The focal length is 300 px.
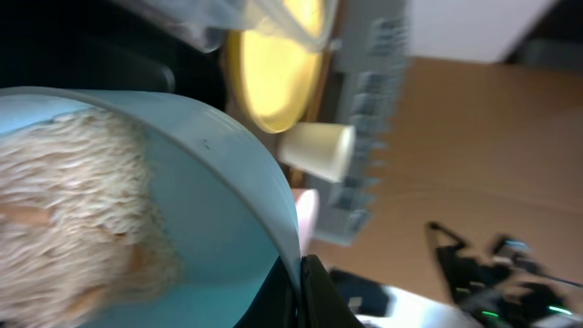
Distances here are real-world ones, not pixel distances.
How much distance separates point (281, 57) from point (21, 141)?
0.28 meters

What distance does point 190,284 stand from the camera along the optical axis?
152 mm

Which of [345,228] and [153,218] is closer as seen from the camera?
[153,218]

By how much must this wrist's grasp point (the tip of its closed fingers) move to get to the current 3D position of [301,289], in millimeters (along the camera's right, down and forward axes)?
(3, -3, -23)

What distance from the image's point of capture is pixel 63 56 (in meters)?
0.14

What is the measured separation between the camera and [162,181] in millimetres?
141

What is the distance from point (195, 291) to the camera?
150 mm

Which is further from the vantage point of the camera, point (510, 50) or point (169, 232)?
point (510, 50)

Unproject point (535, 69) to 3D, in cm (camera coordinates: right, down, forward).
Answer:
(73.4, -28.8, 89.0)

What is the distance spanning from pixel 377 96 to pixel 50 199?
0.49 metres

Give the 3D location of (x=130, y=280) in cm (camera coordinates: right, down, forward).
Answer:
(-7.9, 5.6, 14.3)

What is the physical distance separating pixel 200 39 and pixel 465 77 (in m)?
0.99

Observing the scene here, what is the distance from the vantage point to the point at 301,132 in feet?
1.28

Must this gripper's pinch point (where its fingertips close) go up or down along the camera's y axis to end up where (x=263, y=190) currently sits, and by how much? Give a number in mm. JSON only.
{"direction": "up", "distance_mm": 26}

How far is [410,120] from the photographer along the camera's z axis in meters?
1.02

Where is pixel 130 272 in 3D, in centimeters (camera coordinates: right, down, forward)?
(-8.0, 5.3, 14.3)

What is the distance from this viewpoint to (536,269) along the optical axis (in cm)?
43.6

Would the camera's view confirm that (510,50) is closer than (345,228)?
No

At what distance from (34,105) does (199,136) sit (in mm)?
63

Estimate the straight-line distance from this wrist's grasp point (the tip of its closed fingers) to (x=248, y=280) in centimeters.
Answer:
6.1

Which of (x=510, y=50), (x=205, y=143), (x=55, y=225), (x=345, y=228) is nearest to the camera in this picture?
(x=205, y=143)

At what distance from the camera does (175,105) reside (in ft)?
0.31

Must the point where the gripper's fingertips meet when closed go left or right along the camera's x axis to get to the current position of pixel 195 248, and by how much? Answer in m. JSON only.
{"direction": "left", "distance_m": 0.049}

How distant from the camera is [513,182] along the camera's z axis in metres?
0.91

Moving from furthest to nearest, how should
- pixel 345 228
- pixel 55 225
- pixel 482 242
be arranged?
1. pixel 482 242
2. pixel 345 228
3. pixel 55 225

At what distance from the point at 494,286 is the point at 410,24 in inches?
27.00

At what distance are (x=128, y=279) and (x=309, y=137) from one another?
27.5 cm
